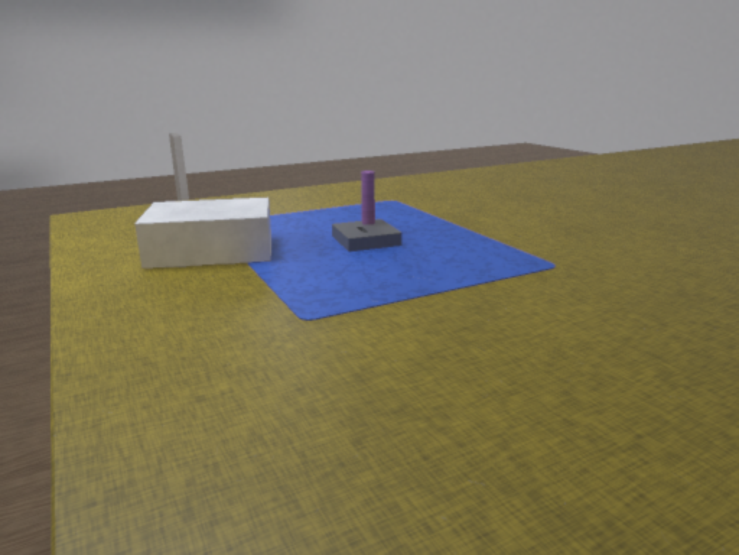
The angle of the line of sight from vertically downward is 69°.
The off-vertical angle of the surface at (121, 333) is 90°.
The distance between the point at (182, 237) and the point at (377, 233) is 203 millimeters.
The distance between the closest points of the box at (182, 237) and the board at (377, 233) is 71 millimeters.
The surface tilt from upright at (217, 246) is 0°.
